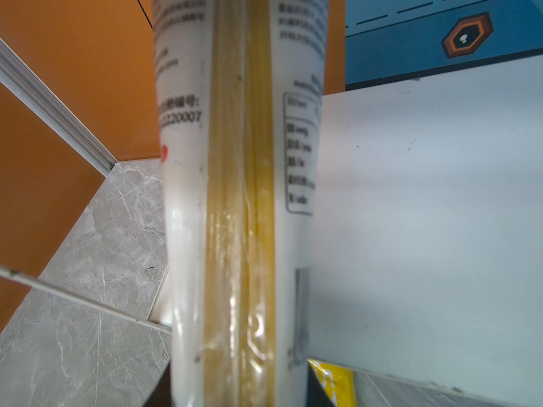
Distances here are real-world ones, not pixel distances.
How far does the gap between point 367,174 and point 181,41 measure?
132 millimetres

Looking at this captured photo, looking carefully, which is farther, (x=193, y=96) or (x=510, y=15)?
(x=510, y=15)

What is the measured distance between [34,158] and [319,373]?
657 mm

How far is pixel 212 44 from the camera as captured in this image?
2.55 inches

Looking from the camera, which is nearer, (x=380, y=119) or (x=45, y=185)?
(x=380, y=119)

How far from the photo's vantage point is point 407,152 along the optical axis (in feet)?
0.530

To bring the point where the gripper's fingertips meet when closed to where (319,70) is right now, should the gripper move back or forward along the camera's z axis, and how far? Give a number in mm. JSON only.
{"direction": "back", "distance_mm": 21}

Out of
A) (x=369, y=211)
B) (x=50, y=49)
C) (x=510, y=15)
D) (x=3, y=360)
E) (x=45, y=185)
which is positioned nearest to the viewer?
(x=369, y=211)

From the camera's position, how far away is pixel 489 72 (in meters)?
0.184

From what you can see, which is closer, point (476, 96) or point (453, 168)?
point (453, 168)

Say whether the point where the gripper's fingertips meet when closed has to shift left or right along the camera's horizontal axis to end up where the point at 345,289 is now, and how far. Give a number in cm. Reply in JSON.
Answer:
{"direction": "right", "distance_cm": 4.8}

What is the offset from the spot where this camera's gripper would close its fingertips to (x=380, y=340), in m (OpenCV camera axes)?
(0.058, 0.007, 0.012)

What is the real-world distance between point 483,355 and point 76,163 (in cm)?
74.0

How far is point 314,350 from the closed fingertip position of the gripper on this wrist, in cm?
3.7

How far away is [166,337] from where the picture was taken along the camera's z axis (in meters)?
0.292

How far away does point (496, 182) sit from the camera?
0.137 meters

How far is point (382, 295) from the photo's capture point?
11.7cm

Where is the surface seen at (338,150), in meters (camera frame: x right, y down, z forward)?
(0.048, -0.037, 0.177)

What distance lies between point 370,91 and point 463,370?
18.6cm

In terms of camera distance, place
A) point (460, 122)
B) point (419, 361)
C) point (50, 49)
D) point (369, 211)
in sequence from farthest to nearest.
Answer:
point (50, 49), point (460, 122), point (369, 211), point (419, 361)

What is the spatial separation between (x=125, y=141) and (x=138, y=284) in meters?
0.370

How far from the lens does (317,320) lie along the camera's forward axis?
0.383ft

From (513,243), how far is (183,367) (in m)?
0.148

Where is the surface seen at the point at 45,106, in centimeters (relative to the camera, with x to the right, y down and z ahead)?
(-50.6, -20.2, 44.6)

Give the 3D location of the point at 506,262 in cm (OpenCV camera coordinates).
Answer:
(10.3, 2.4, 11.5)

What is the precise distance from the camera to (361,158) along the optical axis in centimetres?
16.7

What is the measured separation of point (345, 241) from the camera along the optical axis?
136 millimetres
